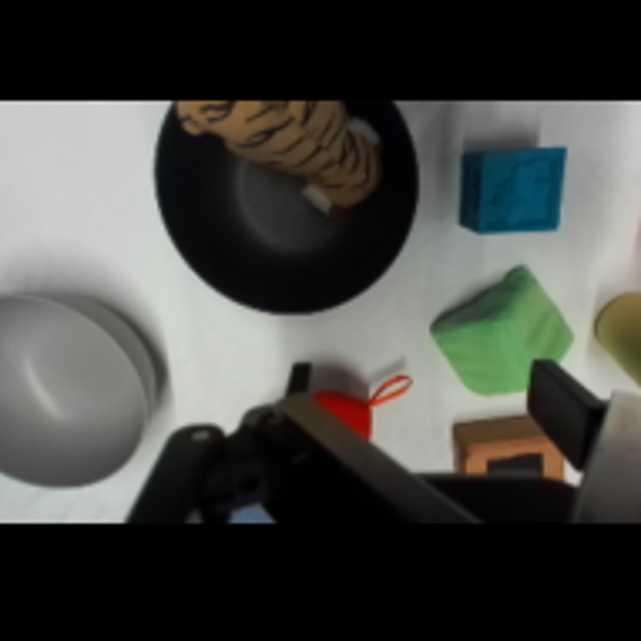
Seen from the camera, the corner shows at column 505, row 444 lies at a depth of 35 cm.
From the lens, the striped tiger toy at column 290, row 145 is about 24 cm away.
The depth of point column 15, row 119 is 33 cm.
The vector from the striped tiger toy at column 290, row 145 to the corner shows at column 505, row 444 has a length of 30 cm.
